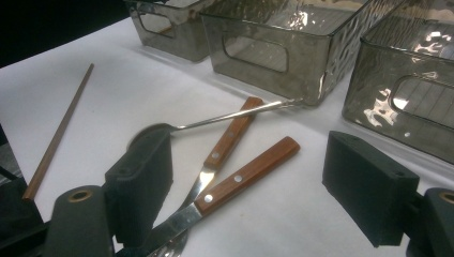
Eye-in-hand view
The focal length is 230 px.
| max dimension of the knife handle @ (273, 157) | 9.6 cm |
